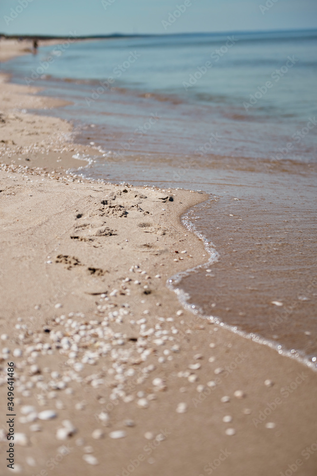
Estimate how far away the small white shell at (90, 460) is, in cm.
272.9
